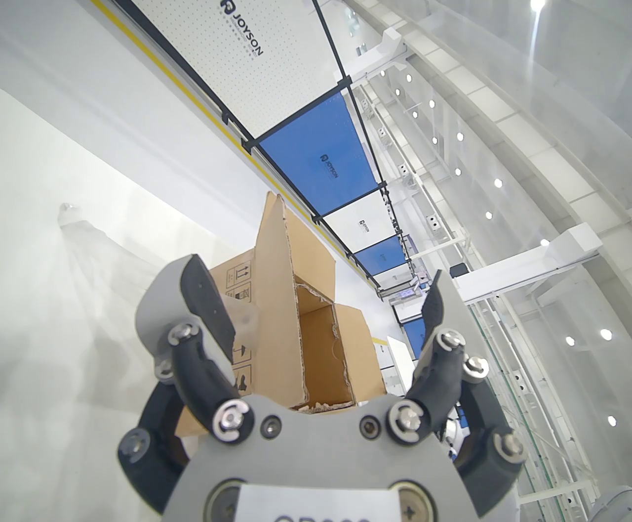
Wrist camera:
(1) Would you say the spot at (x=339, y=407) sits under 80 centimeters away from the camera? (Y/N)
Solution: Y
